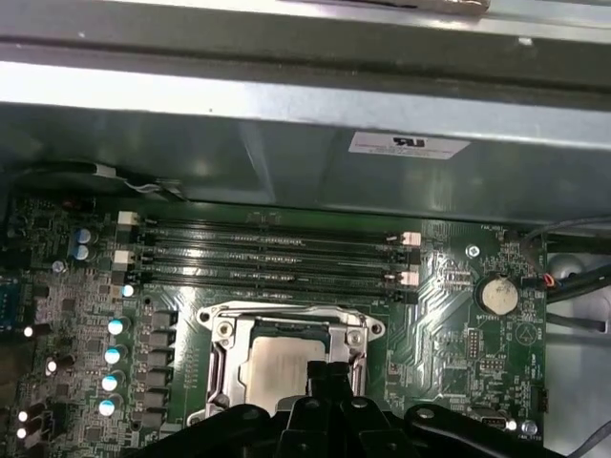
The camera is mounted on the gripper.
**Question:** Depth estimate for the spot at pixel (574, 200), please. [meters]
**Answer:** 0.153 m

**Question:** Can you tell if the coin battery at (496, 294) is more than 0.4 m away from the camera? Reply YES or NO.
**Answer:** NO

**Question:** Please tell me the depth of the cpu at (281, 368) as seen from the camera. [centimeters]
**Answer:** 19.7 cm

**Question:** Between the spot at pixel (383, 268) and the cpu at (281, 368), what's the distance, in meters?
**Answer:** 0.076 m

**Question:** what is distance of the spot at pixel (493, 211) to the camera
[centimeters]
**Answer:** 18.6 cm

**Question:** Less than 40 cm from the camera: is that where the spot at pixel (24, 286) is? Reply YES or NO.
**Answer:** YES

